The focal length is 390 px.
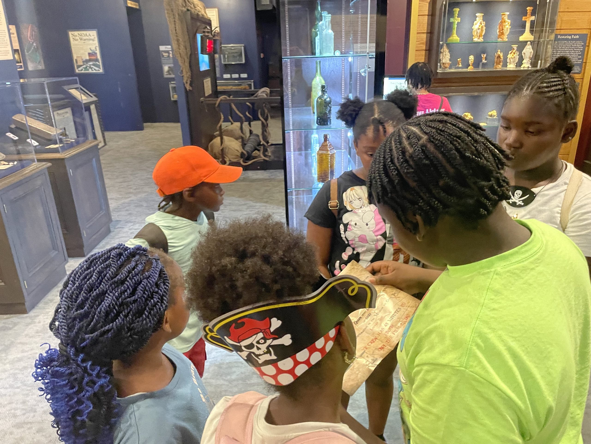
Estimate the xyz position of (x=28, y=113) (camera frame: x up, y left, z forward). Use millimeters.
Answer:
(1004, 2482, 3650)

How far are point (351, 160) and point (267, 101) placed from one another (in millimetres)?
3282

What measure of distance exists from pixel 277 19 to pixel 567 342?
8.31 ft

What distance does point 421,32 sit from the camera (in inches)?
162

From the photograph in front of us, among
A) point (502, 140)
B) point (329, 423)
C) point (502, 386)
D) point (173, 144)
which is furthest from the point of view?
point (173, 144)

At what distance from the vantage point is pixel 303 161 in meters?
3.04

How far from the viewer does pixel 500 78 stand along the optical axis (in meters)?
4.18

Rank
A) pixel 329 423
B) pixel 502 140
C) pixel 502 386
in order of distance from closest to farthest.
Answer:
pixel 502 386 < pixel 329 423 < pixel 502 140

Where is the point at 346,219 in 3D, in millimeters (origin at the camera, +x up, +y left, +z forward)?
(13, -222, 1700)

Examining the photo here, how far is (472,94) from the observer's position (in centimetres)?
414

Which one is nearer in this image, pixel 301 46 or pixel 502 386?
pixel 502 386

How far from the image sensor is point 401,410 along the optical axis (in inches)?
40.7

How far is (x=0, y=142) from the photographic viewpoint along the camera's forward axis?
3008 millimetres

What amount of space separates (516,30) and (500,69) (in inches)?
16.7

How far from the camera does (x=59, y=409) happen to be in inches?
33.7

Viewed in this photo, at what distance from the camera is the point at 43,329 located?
2812mm

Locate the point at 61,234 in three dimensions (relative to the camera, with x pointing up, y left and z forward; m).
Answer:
(-0.11, 2.07, 3.46)

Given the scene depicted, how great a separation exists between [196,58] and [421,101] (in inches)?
143

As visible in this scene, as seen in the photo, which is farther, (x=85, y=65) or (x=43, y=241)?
(x=85, y=65)

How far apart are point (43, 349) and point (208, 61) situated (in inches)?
199

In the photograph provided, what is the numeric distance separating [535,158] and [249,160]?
17.4 feet

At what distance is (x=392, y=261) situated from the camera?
60.8 inches

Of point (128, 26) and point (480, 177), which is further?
point (128, 26)
